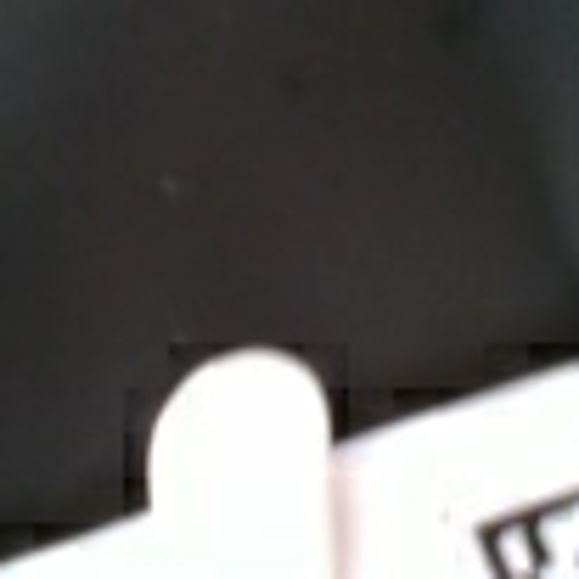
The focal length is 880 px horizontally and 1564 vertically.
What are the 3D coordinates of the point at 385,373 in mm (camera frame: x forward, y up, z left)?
(124, -7, -13)

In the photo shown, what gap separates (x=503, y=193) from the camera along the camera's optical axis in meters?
0.122

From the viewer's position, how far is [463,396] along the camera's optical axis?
0.128 meters

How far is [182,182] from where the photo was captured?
0.112 meters

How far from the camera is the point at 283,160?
114mm

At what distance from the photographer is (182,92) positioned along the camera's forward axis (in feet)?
0.360

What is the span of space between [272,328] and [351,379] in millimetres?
12

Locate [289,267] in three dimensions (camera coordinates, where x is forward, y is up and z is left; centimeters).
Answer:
(11.8, 0.2, 0.0)

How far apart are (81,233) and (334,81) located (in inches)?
1.32

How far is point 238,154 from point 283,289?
12 millimetres

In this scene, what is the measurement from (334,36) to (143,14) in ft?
0.079

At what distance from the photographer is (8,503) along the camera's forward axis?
11.7 cm

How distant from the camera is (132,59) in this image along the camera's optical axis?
0.108m

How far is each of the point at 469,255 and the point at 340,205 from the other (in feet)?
0.064

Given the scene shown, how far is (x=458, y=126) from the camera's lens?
0.389 feet

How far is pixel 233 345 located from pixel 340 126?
0.071 feet

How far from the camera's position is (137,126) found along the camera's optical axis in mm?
110

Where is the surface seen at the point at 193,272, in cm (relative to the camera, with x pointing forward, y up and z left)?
(11.5, 0.1, 1.2)
